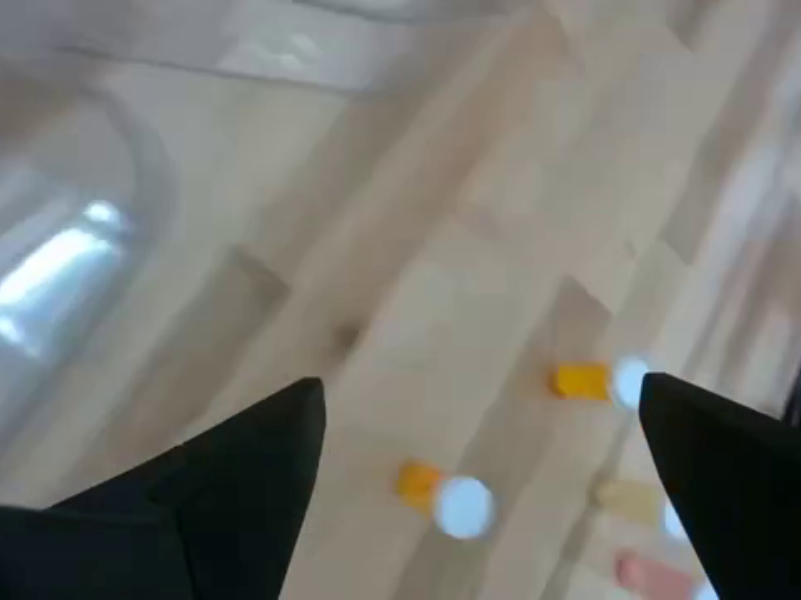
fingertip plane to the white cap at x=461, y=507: 9.5 cm
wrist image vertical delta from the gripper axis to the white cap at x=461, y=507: down: 10.8 cm
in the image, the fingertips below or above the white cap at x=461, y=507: above
